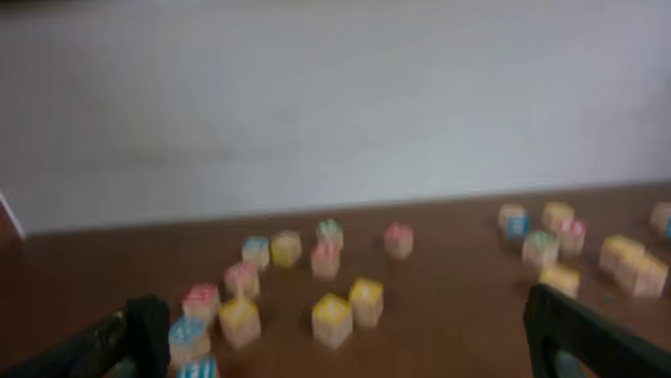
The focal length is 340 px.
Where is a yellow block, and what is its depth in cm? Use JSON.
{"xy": [367, 289], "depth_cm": 37.5}
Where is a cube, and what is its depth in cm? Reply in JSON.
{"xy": [238, 311], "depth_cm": 35.6}
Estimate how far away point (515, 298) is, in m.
0.392
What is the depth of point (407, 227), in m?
0.568
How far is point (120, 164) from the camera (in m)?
0.606
